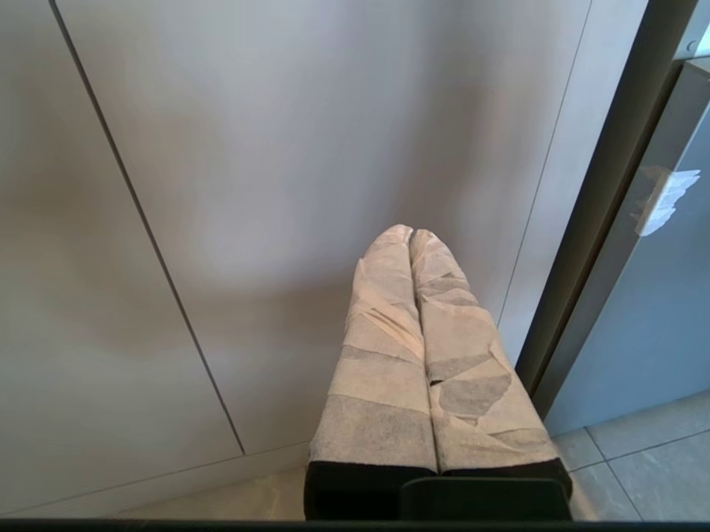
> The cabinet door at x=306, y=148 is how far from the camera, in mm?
478 millimetres.
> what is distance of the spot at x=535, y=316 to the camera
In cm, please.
86.6 centimetres.
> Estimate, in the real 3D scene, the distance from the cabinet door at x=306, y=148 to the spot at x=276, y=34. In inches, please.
4.3 inches.
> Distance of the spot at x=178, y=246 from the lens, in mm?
516 millimetres.
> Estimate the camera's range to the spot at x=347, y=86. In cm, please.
44.5 centimetres.
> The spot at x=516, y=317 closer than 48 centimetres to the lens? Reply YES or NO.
NO.
